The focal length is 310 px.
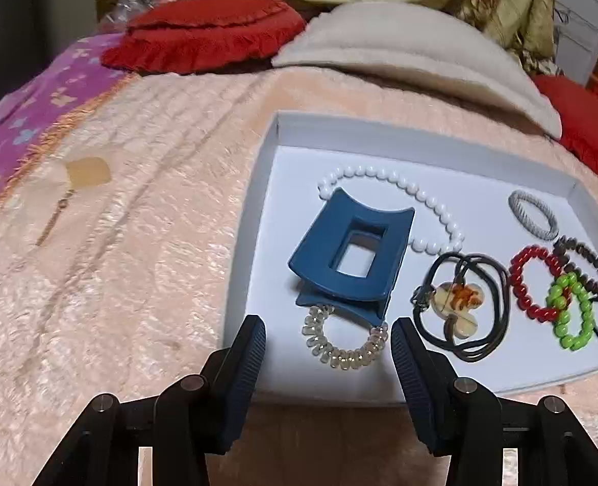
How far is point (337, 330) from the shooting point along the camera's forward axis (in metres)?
0.15

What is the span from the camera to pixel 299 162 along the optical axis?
0.25 m

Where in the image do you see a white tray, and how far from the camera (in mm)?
(259, 202), 202 mm

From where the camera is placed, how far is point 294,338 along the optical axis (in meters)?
0.15

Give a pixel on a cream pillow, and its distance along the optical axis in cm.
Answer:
[417, 45], 33.8 cm

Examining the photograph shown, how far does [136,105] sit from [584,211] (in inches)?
20.45

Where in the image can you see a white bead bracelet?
[432,208]

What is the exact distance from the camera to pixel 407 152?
253 mm

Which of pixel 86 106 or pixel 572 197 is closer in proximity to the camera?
pixel 572 197

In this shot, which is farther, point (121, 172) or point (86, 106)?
point (86, 106)

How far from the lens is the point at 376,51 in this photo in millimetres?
350

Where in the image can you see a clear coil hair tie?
(346, 356)

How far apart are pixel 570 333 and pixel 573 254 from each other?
0.10 metres

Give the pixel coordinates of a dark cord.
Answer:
(460,307)

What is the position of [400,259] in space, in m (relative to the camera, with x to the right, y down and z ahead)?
(0.052, 0.008, 0.154)

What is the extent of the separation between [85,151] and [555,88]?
758 mm

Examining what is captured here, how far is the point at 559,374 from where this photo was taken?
13.7 cm

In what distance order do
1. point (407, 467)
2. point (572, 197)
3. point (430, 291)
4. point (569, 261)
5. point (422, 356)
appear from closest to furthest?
point (422, 356) → point (407, 467) → point (430, 291) → point (569, 261) → point (572, 197)

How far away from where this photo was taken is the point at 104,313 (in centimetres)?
14.6

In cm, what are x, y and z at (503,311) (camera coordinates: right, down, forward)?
(12.9, 4.3, 16.6)

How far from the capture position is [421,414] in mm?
67

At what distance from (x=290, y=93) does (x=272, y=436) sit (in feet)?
1.02

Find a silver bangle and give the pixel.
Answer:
[531, 215]
